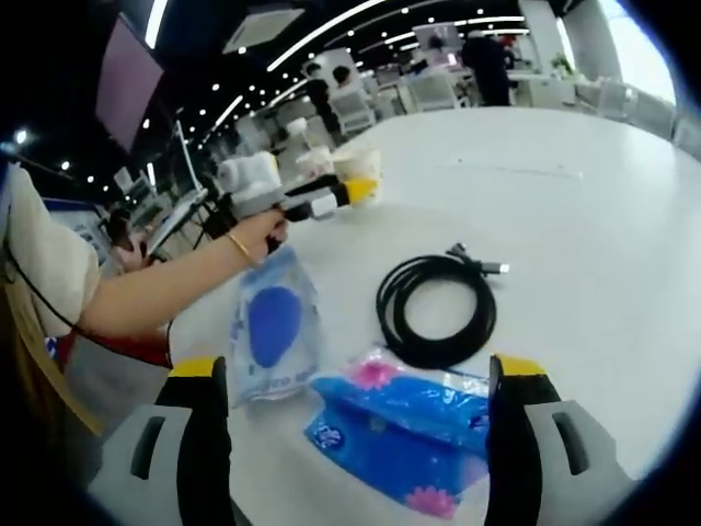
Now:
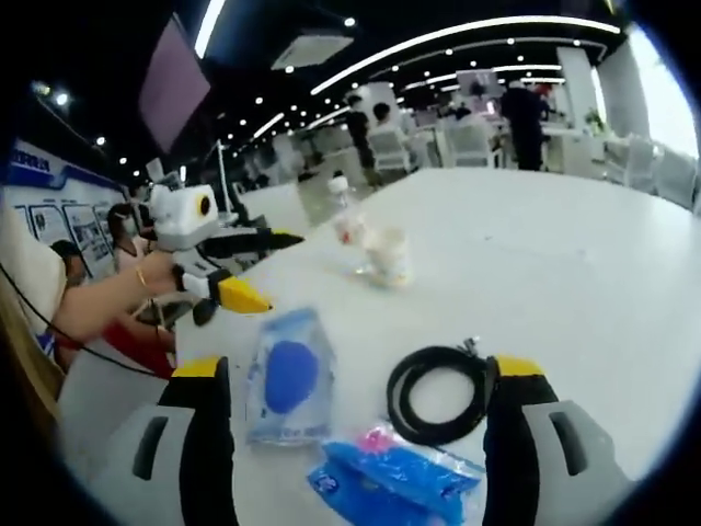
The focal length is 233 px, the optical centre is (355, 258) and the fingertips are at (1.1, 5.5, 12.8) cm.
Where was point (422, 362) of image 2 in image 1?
[410, 276]
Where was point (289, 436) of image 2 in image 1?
[279, 387]
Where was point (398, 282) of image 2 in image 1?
[371, 202]
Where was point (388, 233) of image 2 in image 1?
[359, 151]
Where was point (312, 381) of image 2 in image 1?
[296, 323]
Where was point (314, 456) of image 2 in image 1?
[310, 404]
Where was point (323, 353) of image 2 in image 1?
[304, 289]
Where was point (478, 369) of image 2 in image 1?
[475, 274]
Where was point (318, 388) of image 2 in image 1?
[303, 328]
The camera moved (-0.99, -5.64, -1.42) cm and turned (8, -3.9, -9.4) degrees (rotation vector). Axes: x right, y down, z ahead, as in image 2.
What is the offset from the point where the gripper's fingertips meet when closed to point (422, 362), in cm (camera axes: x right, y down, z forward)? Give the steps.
Match in image 1: (410, 276)
Lens distortion: too large to triangulate
Depth by eye ≈ 22.5 cm
Right of the camera ≈ 7.2 cm
Down from the camera ≈ 11.1 cm
Offset = (right, down, depth) - fingertips = (7.2, 11.1, 22.5) - (1.1, 5.5, 12.8) = (6.1, 5.6, 9.7) cm
Between the fingers? no
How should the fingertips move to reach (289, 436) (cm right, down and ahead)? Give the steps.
Match in image 1: (279, 387)
Lens distortion: too large to triangulate
Depth by eye ≈ 17.5 cm
Right of the camera ≈ -6.6 cm
Down from the camera ≈ 17.8 cm
Offset = (right, down, depth) - fingertips = (-6.6, 17.8, 17.5) - (1.1, 5.5, 12.8) = (-7.7, 12.3, 4.7) cm
Between the fingers? no
